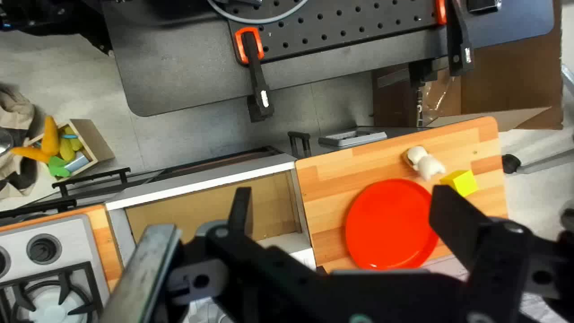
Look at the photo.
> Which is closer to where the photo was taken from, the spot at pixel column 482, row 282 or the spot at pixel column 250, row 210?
In the comparison between the spot at pixel column 482, row 282 and the spot at pixel column 250, row 210, the closer to the camera is the spot at pixel column 482, row 282.
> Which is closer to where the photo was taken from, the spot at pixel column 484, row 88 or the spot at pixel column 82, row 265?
In the comparison between the spot at pixel column 484, row 88 and the spot at pixel column 82, row 265, the closer to the camera is the spot at pixel column 82, row 265.
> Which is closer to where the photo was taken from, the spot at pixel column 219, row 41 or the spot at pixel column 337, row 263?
In the comparison between the spot at pixel column 219, row 41 and the spot at pixel column 337, row 263, the closer to the camera is the spot at pixel column 219, row 41.
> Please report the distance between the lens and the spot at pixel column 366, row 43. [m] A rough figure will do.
The camera's distance to the spot at pixel column 366, row 43 comes out to 0.53 meters.
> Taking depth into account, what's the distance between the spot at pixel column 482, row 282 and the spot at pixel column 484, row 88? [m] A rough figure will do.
The spot at pixel column 484, row 88 lies at a distance from the spot at pixel column 482, row 282 of about 1.13 meters.
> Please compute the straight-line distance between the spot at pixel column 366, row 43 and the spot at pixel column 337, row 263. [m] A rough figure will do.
From the spot at pixel column 366, row 43 to the spot at pixel column 337, row 263 it is 0.39 meters.
